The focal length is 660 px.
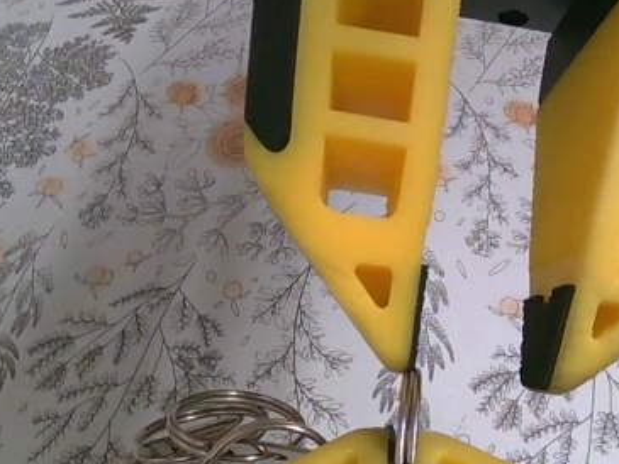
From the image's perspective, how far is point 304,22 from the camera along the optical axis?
0.084 metres

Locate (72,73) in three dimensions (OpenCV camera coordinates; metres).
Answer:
(-0.147, -0.099, 0.428)

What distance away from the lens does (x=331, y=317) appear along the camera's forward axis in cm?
31.3

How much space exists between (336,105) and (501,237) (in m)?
0.253

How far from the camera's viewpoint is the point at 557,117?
0.365 ft

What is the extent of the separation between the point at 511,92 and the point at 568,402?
193mm

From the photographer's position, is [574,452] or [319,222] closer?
[319,222]

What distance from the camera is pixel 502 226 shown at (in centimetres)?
33.2

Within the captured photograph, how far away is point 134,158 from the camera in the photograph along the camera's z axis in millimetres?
382

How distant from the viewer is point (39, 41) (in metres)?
0.448

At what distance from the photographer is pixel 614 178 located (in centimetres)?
8.2

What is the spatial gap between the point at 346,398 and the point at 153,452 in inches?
3.27

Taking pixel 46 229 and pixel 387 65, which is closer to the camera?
pixel 387 65

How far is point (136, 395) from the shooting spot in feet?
0.989

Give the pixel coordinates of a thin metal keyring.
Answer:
[407,412]

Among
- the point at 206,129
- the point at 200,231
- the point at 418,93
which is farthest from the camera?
the point at 206,129

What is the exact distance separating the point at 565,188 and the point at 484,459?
0.044 m

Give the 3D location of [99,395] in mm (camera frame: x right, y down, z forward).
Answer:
(-92, 72, 303)
